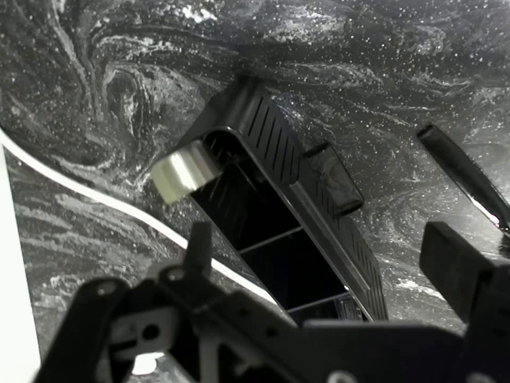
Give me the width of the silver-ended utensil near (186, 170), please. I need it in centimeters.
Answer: 4.0cm
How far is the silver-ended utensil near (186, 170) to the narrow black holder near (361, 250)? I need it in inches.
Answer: 8.3in
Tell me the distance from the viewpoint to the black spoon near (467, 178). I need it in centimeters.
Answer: 34.8cm
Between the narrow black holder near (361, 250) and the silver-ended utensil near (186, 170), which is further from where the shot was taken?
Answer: the narrow black holder
